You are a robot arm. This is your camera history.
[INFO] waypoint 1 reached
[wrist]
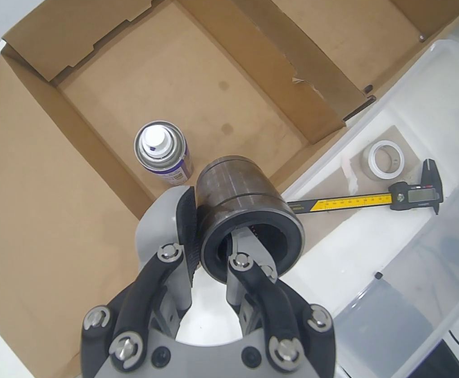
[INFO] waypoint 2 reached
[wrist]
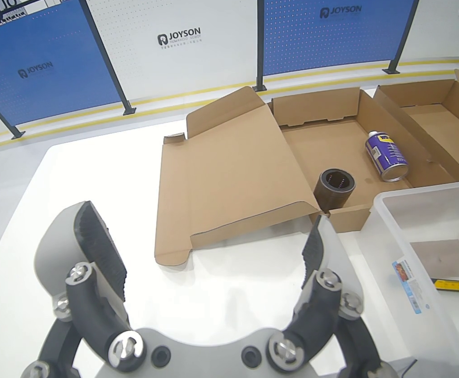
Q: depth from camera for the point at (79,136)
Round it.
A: 2.13 meters
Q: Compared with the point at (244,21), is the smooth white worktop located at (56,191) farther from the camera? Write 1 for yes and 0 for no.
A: 0
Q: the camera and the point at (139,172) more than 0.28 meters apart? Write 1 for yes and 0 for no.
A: 1
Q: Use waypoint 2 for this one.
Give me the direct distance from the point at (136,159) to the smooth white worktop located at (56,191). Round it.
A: 0.21 meters
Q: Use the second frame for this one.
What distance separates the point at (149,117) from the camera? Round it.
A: 2.20 meters
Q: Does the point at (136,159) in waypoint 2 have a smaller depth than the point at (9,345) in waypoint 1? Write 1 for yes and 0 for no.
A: 0
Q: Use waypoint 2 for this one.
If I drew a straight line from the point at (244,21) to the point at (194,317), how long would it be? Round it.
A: 2.41 meters
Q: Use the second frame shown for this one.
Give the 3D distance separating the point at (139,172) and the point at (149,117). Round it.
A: 1.95 meters
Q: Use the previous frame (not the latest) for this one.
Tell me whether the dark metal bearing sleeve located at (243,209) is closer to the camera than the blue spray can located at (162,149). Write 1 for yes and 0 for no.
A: 1
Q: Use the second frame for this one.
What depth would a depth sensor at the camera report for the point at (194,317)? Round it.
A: 0.29 meters
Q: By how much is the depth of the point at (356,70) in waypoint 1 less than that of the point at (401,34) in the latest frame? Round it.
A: 1.93 meters
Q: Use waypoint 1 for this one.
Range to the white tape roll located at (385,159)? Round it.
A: 0.30 meters
